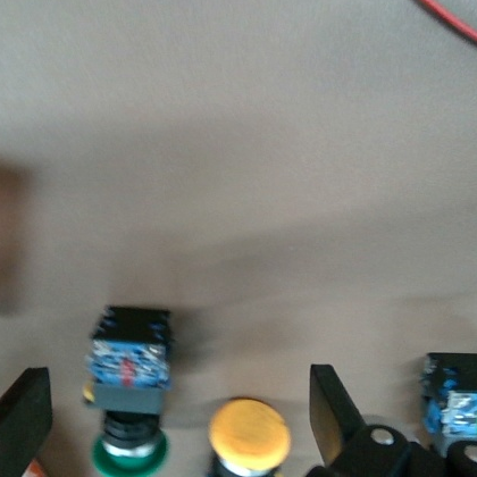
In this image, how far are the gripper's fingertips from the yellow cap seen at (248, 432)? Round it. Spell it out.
three inches
